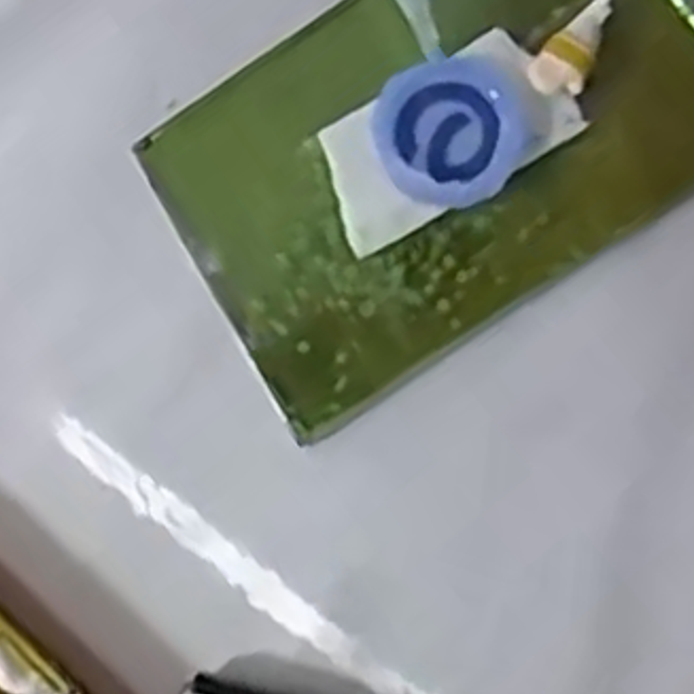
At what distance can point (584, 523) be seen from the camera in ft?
0.744

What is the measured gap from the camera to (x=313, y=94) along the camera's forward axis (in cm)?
23.6

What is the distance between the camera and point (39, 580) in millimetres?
229

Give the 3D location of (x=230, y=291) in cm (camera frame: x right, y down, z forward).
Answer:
(-2.1, -1.0, 23.2)

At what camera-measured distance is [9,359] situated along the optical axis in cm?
23.7

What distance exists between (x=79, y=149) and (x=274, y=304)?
0.049 meters

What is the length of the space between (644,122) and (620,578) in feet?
0.268

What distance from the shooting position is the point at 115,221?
0.783ft

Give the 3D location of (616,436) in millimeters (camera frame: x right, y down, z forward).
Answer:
(48, 16, 228)

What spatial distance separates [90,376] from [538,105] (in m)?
0.096

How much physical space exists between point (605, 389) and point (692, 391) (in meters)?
0.015

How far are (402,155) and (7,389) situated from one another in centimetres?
8.4

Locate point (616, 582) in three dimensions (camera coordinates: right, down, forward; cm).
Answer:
(4.7, 4.1, 22.5)

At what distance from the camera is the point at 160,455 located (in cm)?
23.4

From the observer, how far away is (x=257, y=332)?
23.1 centimetres

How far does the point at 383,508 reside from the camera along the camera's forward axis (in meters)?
0.230

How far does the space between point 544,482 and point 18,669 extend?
0.311ft

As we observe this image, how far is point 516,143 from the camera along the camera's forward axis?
0.743 ft
